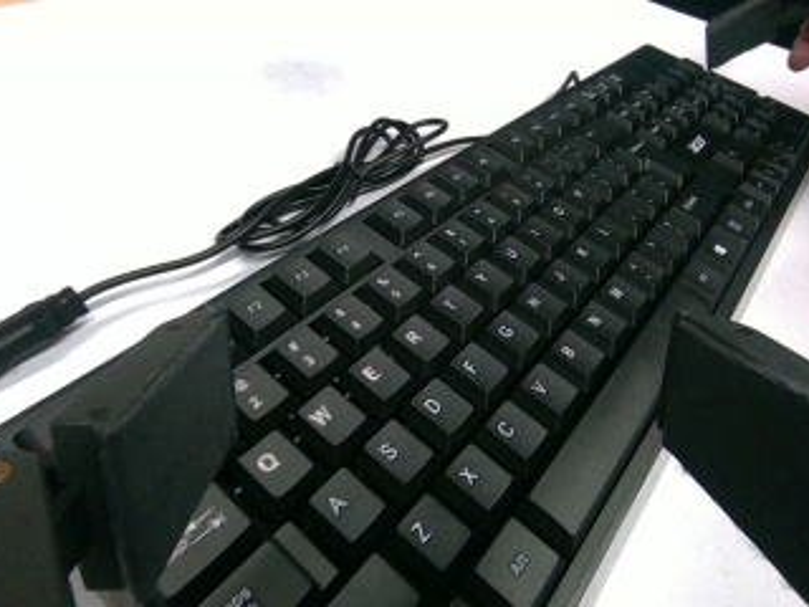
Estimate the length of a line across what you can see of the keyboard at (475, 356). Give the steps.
Physical size ≈ 12.9 cm
Edges: (284, 255), (655, 452)
Apparent size = √((655 - 284)² + (452 - 255)²) = 420 px
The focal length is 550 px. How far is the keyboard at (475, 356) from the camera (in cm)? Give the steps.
Distance from the camera = focal length × physical size / apparent size = 550 × 12.9 / 420 = 16.9 cm
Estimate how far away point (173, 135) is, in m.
0.254
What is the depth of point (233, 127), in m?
0.267
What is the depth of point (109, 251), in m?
0.199
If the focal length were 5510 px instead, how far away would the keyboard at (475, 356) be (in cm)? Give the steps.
Distance from the camera = focal length × physical size / apparent size = 5510 × 12.9 / 420 = 169.2 cm
